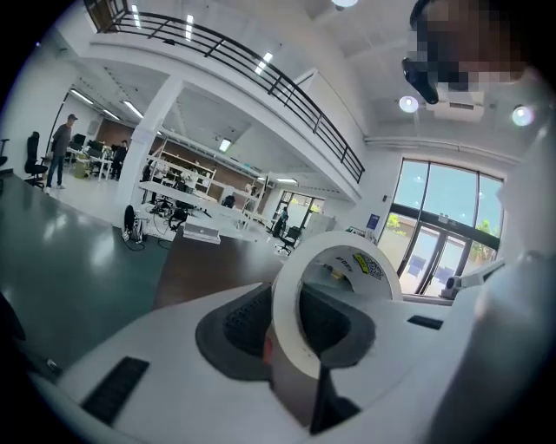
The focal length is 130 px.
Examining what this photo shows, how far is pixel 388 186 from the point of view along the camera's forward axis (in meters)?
3.813

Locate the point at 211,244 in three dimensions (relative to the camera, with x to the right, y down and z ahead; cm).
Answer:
(-50.3, 16.5, 88.3)

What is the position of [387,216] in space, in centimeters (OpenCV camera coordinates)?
(359.0, -17.5, 373.2)

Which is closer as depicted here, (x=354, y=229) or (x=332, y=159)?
(x=332, y=159)

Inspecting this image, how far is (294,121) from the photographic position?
7.340 feet

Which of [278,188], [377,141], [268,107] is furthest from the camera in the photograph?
[278,188]

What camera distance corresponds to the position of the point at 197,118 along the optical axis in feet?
9.142

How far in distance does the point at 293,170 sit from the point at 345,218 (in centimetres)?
271.5

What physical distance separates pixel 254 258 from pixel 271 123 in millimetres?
2380

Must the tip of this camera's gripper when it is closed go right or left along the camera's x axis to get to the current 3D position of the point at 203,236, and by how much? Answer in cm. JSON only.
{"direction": "left", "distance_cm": 56.6}

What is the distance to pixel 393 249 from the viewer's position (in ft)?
11.427

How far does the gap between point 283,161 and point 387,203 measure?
3884 mm

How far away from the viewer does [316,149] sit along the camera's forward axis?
2808 millimetres

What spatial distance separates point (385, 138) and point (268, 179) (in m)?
4.485

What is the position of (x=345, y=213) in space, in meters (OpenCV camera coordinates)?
(2.543, -0.307, 4.863)

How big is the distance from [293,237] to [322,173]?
3.055m

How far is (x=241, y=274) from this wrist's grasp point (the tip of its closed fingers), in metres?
0.682

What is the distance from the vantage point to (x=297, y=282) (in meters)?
0.088

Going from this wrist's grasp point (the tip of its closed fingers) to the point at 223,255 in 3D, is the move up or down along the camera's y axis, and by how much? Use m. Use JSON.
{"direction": "down", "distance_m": 0.172}

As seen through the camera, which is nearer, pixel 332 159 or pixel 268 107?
pixel 268 107

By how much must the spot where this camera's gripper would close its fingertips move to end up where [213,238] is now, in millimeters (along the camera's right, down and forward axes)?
(-510, 77, 800)

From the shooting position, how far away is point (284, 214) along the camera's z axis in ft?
21.779

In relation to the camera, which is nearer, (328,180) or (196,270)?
(196,270)

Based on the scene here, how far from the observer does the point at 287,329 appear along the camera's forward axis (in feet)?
0.231

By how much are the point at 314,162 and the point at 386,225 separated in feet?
10.966

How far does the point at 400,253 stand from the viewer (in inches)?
129.45

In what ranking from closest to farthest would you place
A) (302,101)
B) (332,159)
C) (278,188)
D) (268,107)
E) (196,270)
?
(196,270), (268,107), (302,101), (332,159), (278,188)
